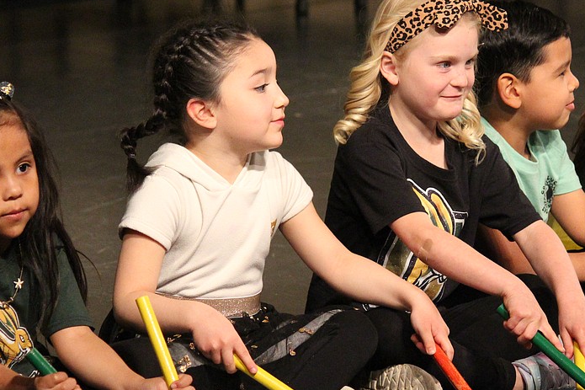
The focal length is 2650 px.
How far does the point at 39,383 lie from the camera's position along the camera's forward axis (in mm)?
3339

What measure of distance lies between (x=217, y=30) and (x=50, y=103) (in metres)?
4.78

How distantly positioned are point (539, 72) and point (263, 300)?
89 centimetres

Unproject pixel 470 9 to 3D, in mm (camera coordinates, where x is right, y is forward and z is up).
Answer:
(302, 4492, 314)

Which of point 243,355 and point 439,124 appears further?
point 439,124

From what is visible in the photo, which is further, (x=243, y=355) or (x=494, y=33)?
(x=494, y=33)

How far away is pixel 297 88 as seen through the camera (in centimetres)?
945

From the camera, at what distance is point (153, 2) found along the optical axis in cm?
1327

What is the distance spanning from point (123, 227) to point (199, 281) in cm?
22

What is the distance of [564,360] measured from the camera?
4.03 meters

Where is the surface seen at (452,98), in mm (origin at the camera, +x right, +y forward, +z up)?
(268, 4441, 161)

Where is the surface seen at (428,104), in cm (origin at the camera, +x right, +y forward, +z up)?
(23, 445, 15)

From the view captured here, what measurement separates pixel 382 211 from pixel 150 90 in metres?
0.50

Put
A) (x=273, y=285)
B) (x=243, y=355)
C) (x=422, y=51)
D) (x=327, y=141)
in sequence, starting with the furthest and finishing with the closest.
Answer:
(x=327, y=141)
(x=273, y=285)
(x=422, y=51)
(x=243, y=355)

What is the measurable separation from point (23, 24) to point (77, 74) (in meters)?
2.40

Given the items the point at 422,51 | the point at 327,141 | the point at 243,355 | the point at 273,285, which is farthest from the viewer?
the point at 327,141

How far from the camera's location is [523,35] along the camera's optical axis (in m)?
4.82

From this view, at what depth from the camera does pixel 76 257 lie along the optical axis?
158 inches

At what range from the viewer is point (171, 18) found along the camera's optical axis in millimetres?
12246

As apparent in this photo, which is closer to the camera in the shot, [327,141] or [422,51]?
[422,51]

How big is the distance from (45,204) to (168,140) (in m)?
0.54

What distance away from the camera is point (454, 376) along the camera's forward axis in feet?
13.3

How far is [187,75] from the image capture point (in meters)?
4.22
